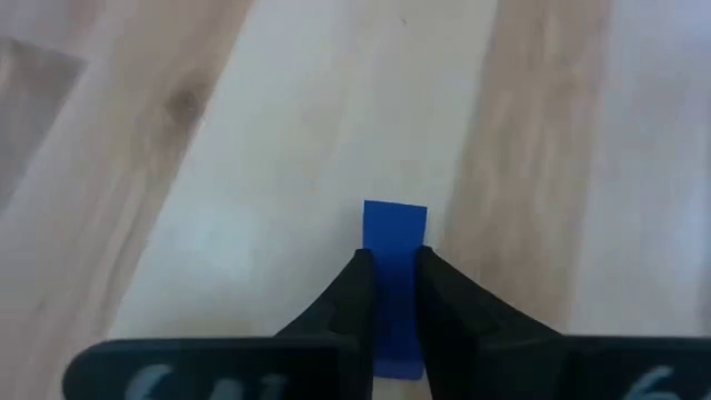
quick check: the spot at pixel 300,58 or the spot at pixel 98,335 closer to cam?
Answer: the spot at pixel 98,335
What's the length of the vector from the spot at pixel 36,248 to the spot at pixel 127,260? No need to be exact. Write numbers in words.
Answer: three centimetres
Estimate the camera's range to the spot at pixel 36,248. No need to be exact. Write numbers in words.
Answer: eleven centimetres
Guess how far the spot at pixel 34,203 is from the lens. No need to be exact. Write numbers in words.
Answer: eleven centimetres
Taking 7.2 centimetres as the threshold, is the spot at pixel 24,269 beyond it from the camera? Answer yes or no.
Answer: yes
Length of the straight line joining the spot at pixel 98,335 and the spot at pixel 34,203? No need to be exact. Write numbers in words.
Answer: five centimetres
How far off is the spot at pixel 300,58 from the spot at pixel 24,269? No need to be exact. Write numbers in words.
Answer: eleven centimetres
